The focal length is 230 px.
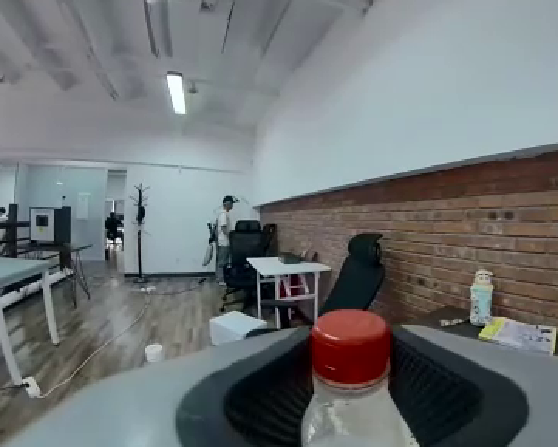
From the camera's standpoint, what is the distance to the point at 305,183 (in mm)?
2261

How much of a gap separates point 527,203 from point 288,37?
8.977ft

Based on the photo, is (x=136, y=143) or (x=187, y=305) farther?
(x=136, y=143)

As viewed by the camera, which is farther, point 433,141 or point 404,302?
point 404,302

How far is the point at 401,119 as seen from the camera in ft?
3.45

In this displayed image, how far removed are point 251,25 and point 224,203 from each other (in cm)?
275.5

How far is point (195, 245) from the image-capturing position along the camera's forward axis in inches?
182.32

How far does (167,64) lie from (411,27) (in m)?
3.41

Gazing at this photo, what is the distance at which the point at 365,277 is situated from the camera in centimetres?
117.0

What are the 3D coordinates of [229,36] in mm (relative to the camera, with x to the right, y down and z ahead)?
(-698, -2150, 2363)

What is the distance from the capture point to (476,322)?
0.66 metres

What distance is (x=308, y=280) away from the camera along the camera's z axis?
7.338 ft

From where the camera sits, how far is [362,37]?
4.482 feet

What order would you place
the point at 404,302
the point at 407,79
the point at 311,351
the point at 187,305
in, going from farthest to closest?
1. the point at 187,305
2. the point at 404,302
3. the point at 407,79
4. the point at 311,351

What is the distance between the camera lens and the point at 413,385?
6.8cm

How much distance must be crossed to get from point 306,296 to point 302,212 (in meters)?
1.03

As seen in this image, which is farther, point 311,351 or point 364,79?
point 364,79

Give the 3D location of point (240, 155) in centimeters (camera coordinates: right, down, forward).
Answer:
(-84.0, -141.2, 492.7)

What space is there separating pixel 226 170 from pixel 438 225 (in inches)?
174.10

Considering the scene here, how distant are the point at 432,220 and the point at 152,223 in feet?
15.18

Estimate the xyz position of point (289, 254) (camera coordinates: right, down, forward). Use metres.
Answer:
(0.103, 0.311, 2.367)

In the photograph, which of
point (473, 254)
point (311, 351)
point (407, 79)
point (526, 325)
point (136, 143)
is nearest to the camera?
point (311, 351)

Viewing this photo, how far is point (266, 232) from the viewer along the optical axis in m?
3.65
